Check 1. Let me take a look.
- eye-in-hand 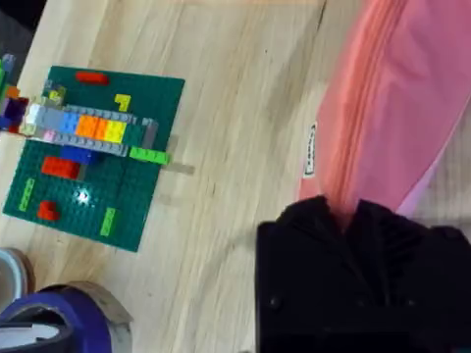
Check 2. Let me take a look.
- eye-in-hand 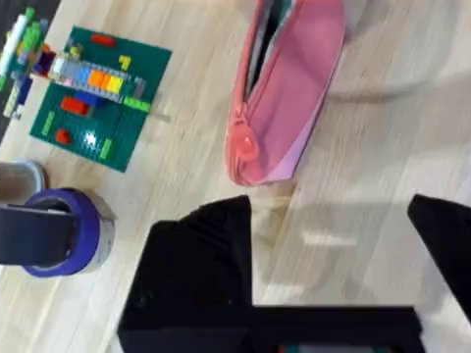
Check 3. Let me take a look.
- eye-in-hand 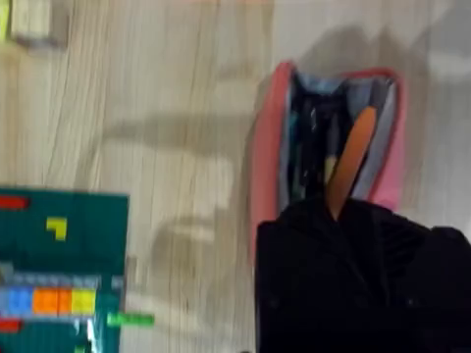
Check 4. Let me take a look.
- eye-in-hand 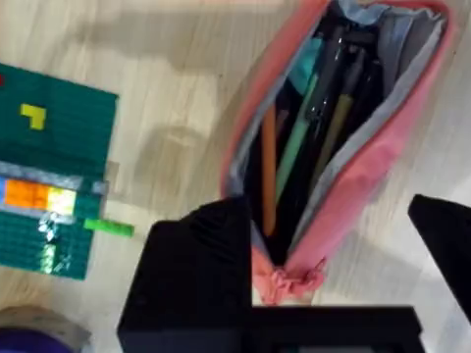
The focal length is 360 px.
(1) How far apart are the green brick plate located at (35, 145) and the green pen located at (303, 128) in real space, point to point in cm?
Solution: They're about 20.4 centimeters apart.
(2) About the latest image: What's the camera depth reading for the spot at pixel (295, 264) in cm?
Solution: That's 24.0 centimeters.
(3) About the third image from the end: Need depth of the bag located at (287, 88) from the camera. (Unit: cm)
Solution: I'd say 30.8 centimeters.
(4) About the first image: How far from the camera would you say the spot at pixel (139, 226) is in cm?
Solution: 31.3 centimeters from the camera.
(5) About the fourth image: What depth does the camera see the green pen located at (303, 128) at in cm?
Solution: Roughly 25.4 centimeters.
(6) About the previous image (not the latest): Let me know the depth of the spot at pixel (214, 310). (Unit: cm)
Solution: The camera is 30.7 centimeters from the spot at pixel (214, 310).
